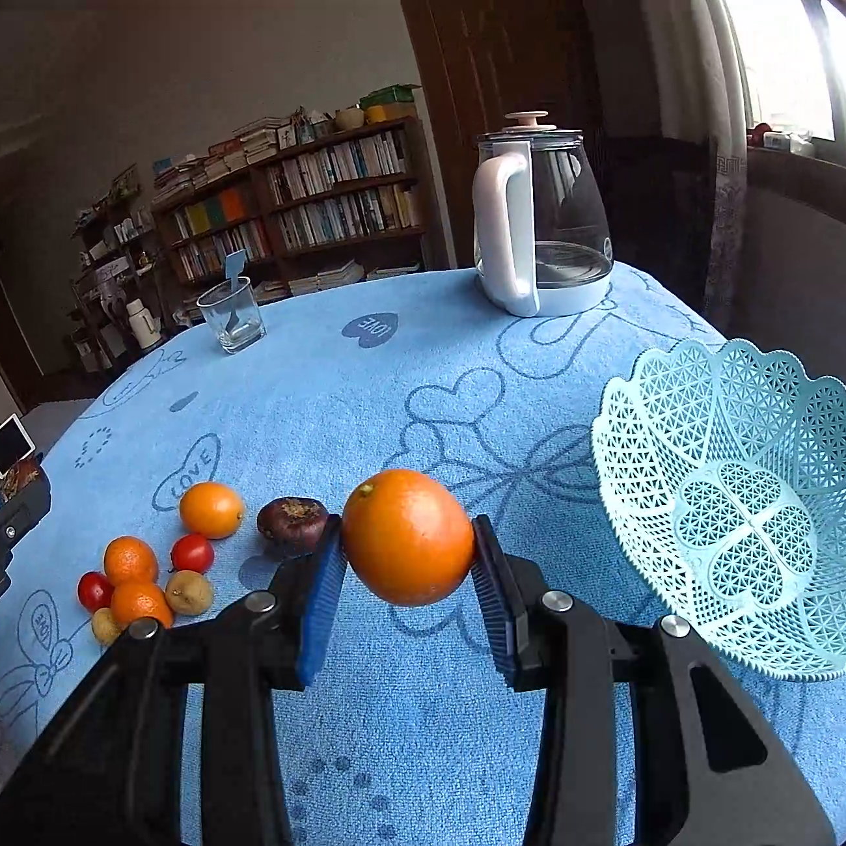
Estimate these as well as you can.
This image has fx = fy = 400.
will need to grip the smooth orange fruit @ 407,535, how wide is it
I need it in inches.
1.3
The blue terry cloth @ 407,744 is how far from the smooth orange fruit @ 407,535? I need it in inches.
4.3
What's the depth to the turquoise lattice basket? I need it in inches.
7.9
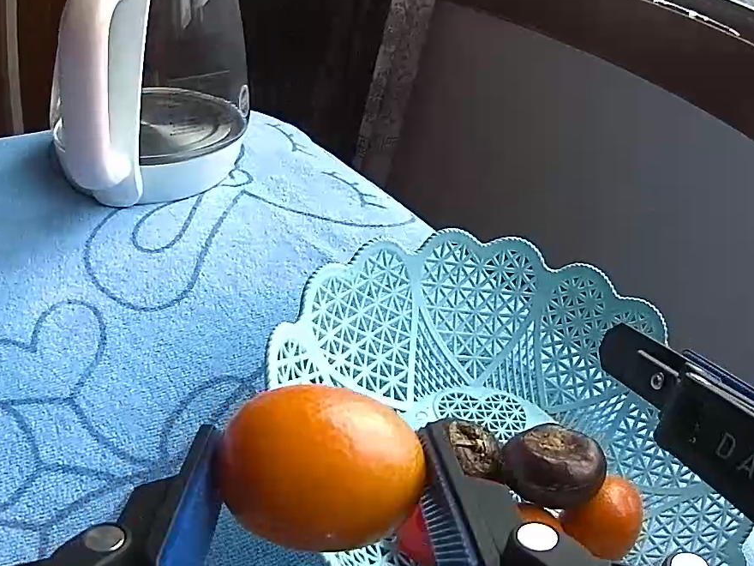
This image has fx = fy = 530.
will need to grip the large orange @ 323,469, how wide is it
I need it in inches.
1.7
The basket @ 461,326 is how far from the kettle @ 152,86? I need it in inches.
9.6
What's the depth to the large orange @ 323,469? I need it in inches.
3.8
